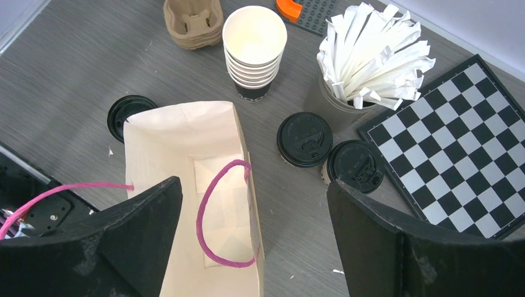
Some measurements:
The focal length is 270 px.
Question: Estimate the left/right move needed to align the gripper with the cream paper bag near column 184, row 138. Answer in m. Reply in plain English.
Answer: The lateral shift required before the jaws line up with the cream paper bag near column 184, row 138 is 0.095 meters left.

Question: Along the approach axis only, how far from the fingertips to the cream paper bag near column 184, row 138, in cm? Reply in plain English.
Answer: Measured along the approach axis, the fingertips are short of the cream paper bag near column 184, row 138 by 16.0 centimeters.

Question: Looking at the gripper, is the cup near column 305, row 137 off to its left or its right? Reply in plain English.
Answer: With respect to the fingers, the cup near column 305, row 137 is located on the right.

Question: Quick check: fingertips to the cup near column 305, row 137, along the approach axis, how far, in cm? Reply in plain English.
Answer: The axial distance from the jaws to the cup near column 305, row 137 is 20.7 centimeters.

